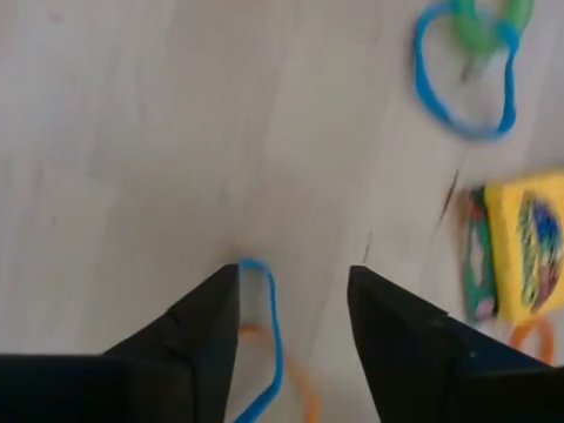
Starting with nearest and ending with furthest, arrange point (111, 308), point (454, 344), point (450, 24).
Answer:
point (454, 344)
point (111, 308)
point (450, 24)

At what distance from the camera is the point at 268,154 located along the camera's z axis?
0.15 meters

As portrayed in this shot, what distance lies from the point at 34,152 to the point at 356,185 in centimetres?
12.2

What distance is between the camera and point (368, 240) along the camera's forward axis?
0.17 metres

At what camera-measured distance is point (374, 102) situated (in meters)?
0.17

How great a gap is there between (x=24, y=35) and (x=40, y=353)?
0.10 metres

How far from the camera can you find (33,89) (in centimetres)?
11.8

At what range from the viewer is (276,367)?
0.15 metres

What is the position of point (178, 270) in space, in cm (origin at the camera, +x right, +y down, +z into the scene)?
(-3.8, 2.2, 13.8)

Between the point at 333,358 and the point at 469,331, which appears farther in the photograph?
the point at 333,358

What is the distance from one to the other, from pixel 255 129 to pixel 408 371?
10.2 centimetres

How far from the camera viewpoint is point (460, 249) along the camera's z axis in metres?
0.19

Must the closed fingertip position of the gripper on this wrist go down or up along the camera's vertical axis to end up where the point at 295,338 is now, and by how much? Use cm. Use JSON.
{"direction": "down", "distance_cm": 3.2}

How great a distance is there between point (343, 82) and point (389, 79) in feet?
0.07

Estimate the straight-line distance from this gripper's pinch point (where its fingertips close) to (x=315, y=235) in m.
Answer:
0.05

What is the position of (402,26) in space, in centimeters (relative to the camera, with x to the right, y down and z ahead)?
(5.2, -8.0, 16.9)

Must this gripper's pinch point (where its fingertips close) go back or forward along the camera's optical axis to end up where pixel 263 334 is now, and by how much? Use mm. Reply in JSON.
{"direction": "forward", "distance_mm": 42}

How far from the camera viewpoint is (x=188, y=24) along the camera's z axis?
135mm

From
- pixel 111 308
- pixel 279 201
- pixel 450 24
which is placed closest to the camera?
pixel 111 308

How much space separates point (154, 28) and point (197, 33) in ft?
0.05

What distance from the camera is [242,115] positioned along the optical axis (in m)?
0.14

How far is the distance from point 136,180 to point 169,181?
11mm

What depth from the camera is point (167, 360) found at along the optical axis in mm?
56

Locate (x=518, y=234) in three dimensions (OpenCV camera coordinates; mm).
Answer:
(112, 11, 187)

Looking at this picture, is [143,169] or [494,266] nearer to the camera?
[143,169]

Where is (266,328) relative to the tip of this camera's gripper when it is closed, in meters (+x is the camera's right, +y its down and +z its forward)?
(-0.009, 0.027, 0.042)

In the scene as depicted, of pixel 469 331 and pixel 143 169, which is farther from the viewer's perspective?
pixel 143 169
